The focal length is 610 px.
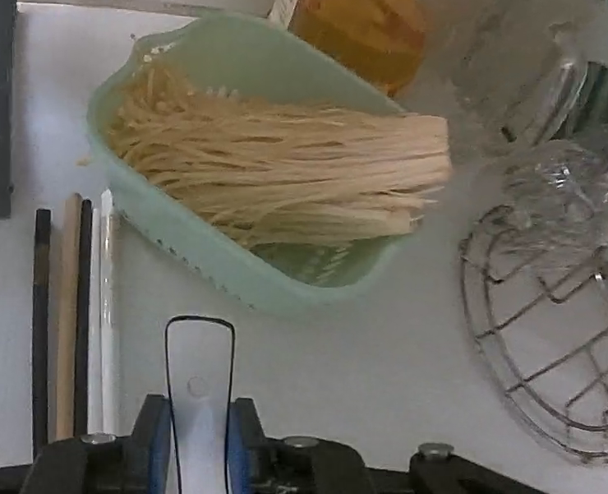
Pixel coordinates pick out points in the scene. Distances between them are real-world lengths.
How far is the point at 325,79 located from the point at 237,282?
0.12 m

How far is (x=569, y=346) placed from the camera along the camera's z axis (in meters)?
0.35

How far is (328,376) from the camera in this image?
0.28 metres

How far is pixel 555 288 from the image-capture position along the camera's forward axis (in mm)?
366

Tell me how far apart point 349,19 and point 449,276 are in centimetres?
14.9

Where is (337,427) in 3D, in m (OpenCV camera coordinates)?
(0.016, 0.078, 0.264)

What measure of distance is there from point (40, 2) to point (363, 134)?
0.786 feet

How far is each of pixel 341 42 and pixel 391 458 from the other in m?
0.20

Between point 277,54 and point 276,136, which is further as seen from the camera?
point 277,54

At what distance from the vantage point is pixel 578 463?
0.31m

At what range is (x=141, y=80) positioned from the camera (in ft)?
0.83

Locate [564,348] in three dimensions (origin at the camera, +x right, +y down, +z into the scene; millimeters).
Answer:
(159, 59, 346)

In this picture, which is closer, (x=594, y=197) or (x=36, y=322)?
(x=36, y=322)

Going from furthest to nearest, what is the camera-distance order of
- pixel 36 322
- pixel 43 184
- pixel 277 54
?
pixel 277 54
pixel 43 184
pixel 36 322

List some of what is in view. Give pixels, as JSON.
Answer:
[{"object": "spoon handle", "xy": [199, 376]}]

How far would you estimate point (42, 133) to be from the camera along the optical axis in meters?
0.29

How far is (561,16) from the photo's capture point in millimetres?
332

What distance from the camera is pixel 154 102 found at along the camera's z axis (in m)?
0.26
